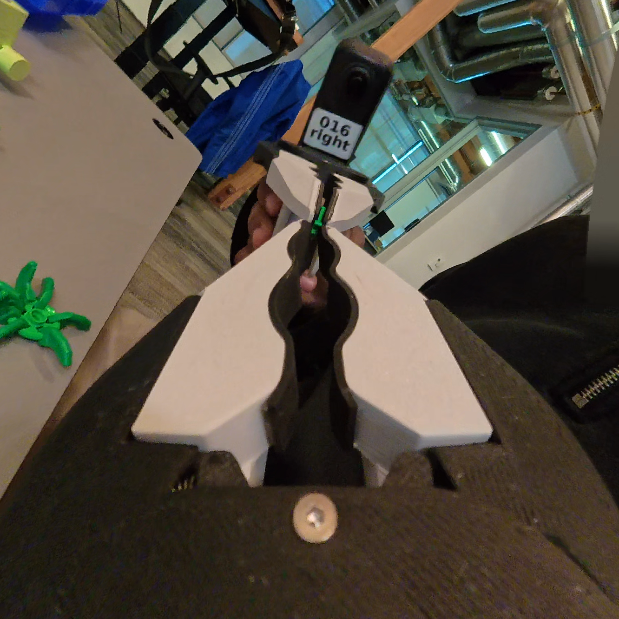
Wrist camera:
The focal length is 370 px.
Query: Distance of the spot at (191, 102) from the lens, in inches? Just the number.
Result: 72.6
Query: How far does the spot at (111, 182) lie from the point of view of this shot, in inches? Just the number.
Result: 10.9
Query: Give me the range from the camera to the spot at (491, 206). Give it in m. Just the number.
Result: 2.943
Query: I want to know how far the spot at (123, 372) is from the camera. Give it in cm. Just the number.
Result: 7.9
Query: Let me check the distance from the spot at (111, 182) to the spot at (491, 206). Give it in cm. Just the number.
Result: 322.7
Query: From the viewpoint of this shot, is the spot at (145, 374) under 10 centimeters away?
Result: Yes.
